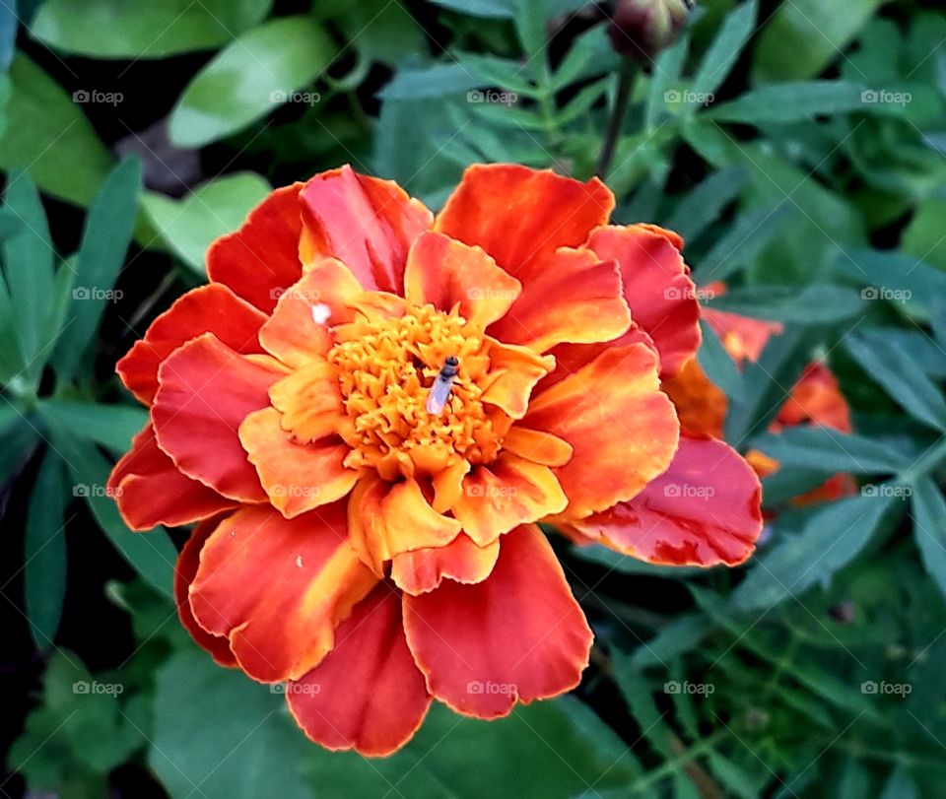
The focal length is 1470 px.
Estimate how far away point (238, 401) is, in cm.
12.4
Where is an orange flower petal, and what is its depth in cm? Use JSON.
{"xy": [688, 511], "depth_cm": 12.7}
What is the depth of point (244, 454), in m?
0.122
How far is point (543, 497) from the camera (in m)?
0.119
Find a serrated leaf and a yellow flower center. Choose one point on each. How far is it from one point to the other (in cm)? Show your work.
Serrated leaf: at (99, 263), depth ≈ 15.6 cm
Yellow flower center: at (405, 390), depth ≈ 12.4 cm
Gap in the image plane ≈ 3.7 cm
Depth gap = 15.6 - 12.4 = 3.2 cm
Straight-line distance = √(gap in the image plane² + depth gap²) = √(3.7² + 3.2²) = 4.9 cm
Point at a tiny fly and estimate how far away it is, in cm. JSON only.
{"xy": [442, 386], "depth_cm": 12.0}
